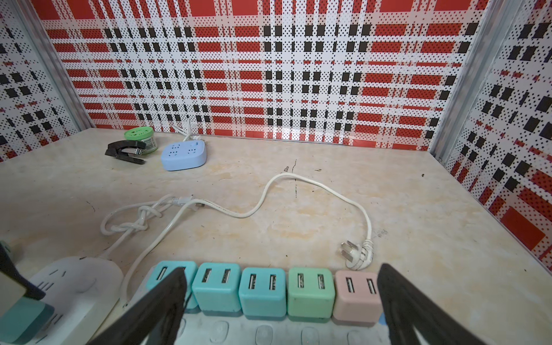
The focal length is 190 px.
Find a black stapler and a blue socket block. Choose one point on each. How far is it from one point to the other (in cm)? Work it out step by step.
Black stapler: pixel (119, 149), depth ≈ 48.2 cm
Blue socket block: pixel (263, 282), depth ≈ 17.0 cm
Offset across the image ≈ 41.0 cm
Depth offset = 48.2 − 17.0 = 31.2 cm
Straight-line distance = √(offset across the image² + depth offset²) = √(41.0² + 31.2²) = 51.5 cm
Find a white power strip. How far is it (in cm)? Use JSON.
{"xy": [79, 283], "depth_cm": 21.6}
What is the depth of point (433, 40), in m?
0.460
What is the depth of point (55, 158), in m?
0.511
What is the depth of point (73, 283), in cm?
21.6
